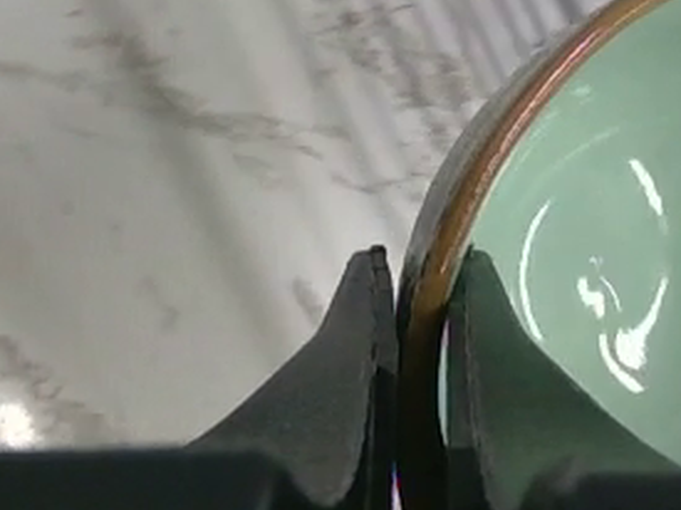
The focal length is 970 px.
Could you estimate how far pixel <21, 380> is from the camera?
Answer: Its depth is about 315 millimeters.
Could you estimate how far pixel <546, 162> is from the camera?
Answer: Its depth is about 154 millimeters.
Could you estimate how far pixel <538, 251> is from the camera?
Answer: Its depth is about 161 millimeters.
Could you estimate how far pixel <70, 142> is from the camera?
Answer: Its depth is about 315 millimeters.
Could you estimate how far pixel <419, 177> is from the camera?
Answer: Its depth is about 342 millimeters.
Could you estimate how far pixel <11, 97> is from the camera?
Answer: Its depth is about 311 millimeters.
